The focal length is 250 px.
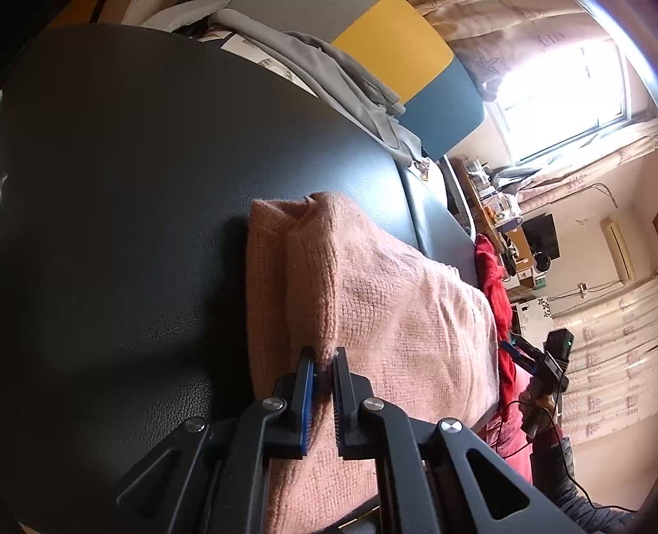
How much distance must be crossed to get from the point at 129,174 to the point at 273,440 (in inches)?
7.39

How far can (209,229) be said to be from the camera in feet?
0.542

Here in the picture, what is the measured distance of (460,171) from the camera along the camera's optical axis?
1.374m

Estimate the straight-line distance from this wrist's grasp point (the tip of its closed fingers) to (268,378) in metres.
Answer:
0.044

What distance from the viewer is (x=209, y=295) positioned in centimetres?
15.3

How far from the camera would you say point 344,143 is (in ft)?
1.116

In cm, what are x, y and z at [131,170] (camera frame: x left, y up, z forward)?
(13.8, 8.4, 13.0)

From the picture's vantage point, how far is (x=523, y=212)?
151.1 cm

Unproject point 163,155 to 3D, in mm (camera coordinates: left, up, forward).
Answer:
(125, 103, 151)

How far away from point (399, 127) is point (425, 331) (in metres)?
0.851

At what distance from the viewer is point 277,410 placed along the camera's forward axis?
7.7 centimetres

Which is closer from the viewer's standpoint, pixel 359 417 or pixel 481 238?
pixel 359 417

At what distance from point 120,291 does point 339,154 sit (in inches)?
12.26

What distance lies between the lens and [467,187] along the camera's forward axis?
133.1cm

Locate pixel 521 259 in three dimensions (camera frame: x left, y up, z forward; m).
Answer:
(-1.989, 0.270, 1.967)

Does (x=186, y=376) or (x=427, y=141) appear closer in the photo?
(x=186, y=376)

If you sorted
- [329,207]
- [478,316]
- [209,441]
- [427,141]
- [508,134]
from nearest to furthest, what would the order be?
[209,441] → [329,207] → [478,316] → [427,141] → [508,134]

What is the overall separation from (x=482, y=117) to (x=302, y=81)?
966mm

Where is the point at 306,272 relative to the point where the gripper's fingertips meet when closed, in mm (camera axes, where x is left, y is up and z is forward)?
(9, 42, 12)

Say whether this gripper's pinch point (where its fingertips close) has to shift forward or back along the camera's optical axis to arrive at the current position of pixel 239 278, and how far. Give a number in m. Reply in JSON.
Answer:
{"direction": "forward", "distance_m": 0.040}

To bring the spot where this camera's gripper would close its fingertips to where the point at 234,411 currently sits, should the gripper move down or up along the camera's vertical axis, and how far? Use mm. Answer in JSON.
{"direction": "down", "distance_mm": 44}

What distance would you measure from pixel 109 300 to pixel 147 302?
0.082 feet

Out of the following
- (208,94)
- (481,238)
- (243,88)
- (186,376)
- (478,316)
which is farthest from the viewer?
(481,238)

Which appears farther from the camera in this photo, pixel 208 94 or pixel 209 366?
pixel 208 94

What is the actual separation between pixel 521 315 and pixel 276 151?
3414 millimetres

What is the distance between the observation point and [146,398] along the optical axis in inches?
4.18

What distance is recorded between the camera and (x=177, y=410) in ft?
0.381
